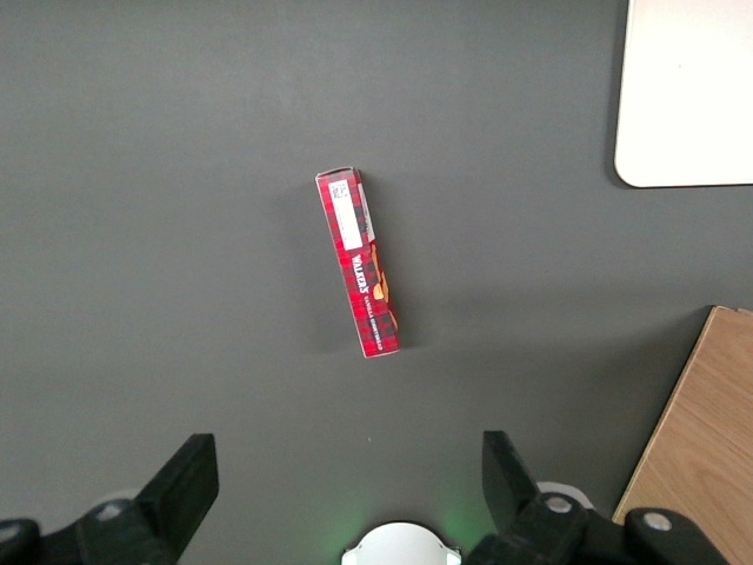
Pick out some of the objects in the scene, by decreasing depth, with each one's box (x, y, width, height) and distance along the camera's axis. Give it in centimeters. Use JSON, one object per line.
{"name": "brown wooden board", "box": [614, 307, 139, 257], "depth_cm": 54.9}
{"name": "silver laptop", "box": [615, 0, 138, 187], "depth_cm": 53.6}
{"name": "red plaid Walkers box", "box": [316, 167, 83, 191], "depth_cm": 49.1}

